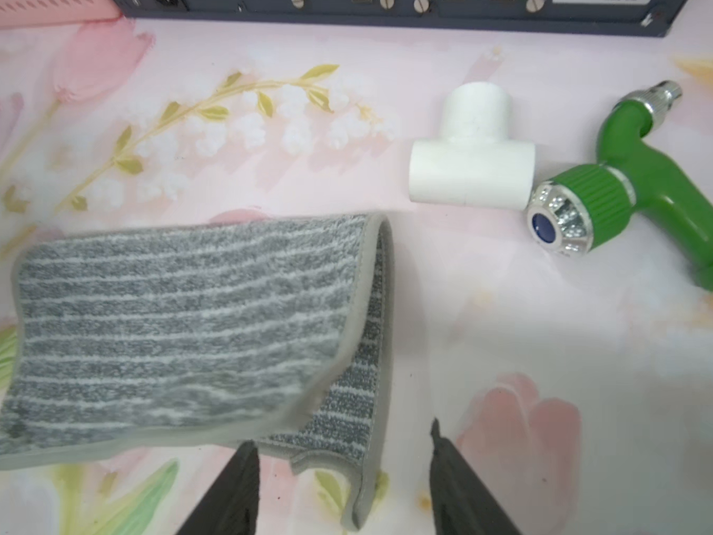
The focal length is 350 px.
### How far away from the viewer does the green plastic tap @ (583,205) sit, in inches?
Roughly 6.2 in from the viewpoint.

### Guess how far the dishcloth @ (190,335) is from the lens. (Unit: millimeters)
Estimated at 217 mm.

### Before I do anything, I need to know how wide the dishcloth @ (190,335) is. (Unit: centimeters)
About 12.9 cm across.

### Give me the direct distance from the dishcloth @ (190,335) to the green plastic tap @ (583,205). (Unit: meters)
Roughly 0.219 m.

